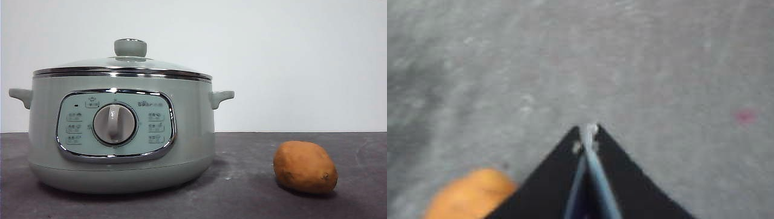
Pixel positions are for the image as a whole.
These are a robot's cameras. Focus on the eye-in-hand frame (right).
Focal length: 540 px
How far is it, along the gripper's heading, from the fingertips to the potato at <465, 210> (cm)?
10.5
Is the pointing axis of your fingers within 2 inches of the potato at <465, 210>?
no
